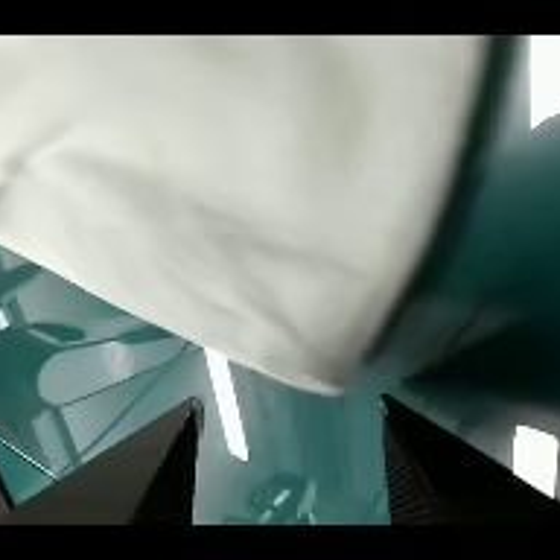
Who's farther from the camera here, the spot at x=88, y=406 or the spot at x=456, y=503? The spot at x=88, y=406 is further.
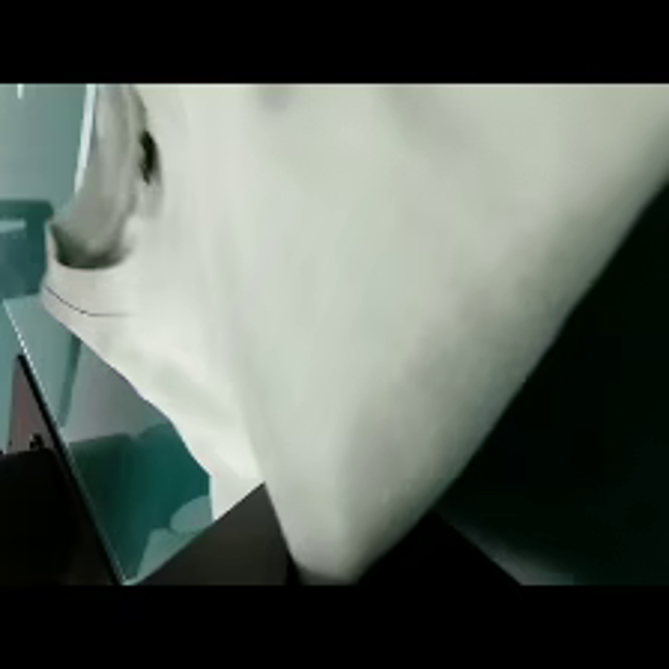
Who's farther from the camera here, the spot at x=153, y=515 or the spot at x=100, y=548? The spot at x=100, y=548 is further.
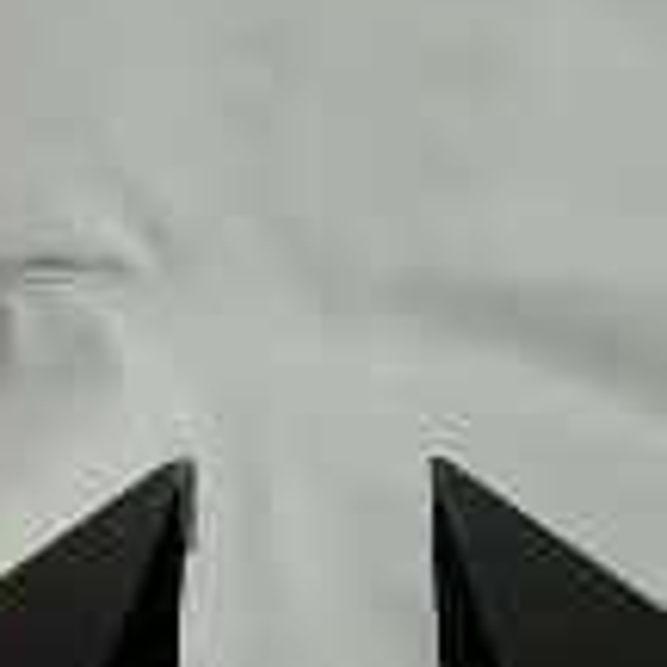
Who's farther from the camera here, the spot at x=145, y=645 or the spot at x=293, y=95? The spot at x=293, y=95 is further.
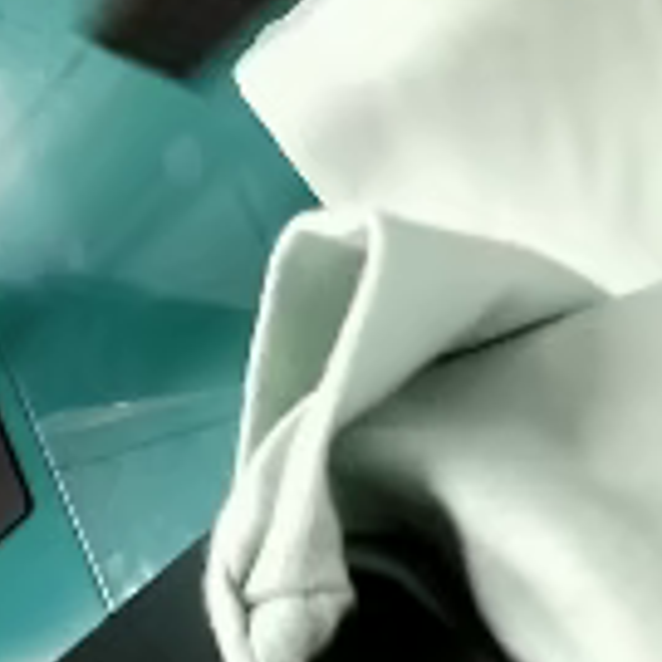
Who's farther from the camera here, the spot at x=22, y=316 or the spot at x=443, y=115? The spot at x=22, y=316 is further.
